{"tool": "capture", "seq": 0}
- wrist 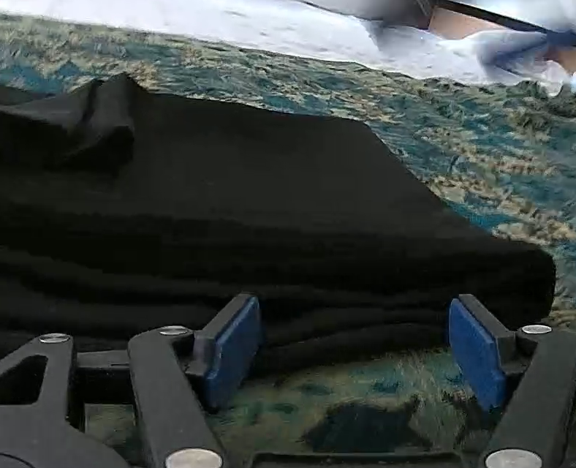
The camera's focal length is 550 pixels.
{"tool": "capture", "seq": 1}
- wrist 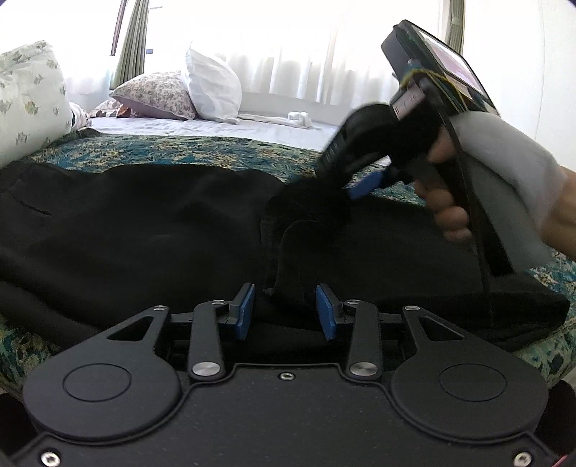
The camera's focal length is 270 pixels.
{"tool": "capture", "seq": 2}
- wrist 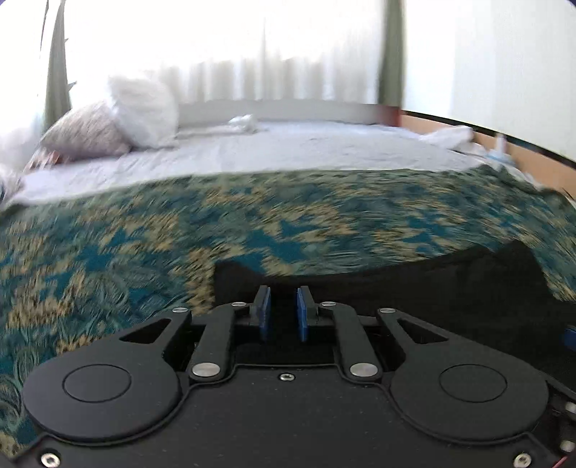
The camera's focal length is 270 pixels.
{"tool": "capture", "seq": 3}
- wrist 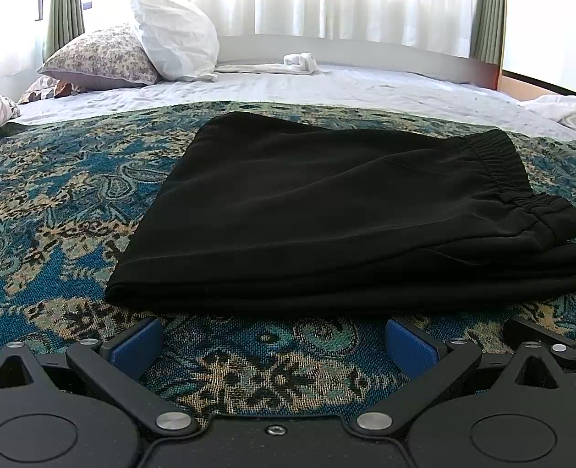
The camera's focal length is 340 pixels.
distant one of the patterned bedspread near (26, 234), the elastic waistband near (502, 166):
The elastic waistband.
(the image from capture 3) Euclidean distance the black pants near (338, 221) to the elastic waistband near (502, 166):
8 in.
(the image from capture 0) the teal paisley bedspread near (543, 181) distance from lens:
17 in.
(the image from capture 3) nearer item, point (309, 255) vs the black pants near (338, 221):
Point (309, 255).
